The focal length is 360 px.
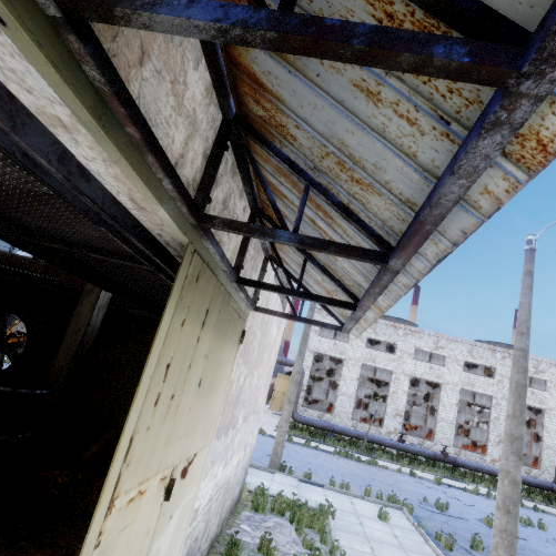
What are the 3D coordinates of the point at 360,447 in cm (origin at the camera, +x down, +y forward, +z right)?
(1271, 2582, 615)

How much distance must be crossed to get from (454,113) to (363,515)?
43.8 ft

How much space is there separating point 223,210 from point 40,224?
203 cm

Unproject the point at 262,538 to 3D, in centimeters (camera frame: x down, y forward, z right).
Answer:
(553, 731, -32)

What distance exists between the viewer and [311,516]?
9260 millimetres

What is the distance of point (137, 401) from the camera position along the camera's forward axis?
7.61 feet

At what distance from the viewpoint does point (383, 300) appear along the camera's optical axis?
320 centimetres

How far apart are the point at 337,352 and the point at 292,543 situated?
2561 centimetres

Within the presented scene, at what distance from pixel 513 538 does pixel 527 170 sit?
387 inches

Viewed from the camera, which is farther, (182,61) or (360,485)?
(360,485)

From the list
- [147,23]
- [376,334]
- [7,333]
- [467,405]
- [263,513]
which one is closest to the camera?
[147,23]

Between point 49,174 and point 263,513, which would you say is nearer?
point 49,174

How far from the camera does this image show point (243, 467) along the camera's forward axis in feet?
30.1

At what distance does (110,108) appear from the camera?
1516 mm

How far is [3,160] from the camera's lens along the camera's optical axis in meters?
2.39

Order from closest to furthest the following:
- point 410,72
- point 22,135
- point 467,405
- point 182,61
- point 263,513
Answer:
point 410,72, point 22,135, point 182,61, point 263,513, point 467,405

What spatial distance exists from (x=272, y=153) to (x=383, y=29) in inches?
66.2

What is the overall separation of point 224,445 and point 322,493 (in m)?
8.99

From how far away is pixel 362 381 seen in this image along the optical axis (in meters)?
49.4

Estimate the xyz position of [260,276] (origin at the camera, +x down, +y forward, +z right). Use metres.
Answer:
(-0.01, 5.42, -0.26)

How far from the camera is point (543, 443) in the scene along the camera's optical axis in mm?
29458

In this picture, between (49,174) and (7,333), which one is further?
(7,333)

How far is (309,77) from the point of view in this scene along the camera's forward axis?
1.78m
